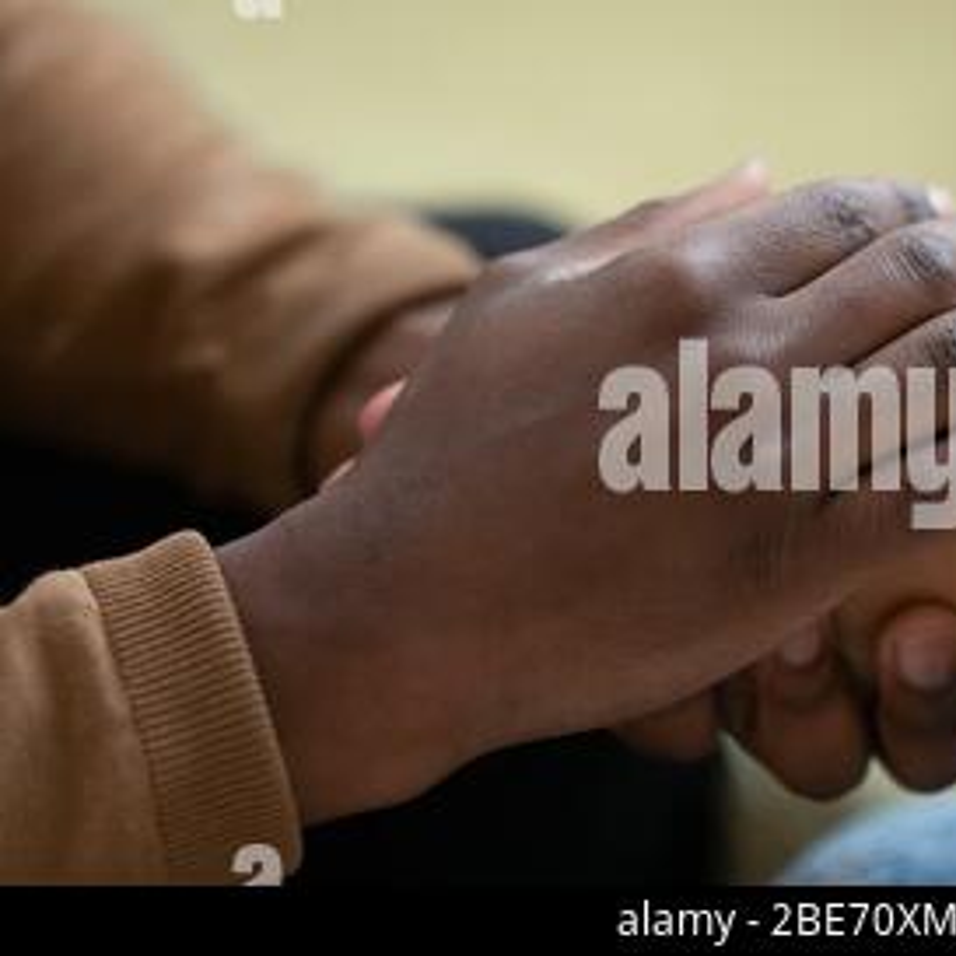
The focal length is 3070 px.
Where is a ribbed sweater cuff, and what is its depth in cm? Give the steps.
Pixel: (197, 709)
Edges: (152, 548), (236, 880)
Size in the image = sqrt((236 - 152)**2 + (880 - 548)**2) = 342 px
Real size ~ 7.2 cm
Depth = focal length * real size / size in the image = 3070 * 7.2 / 342 = 64.6 cm
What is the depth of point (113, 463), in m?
0.902
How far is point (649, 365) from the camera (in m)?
0.689
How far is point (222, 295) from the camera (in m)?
0.904
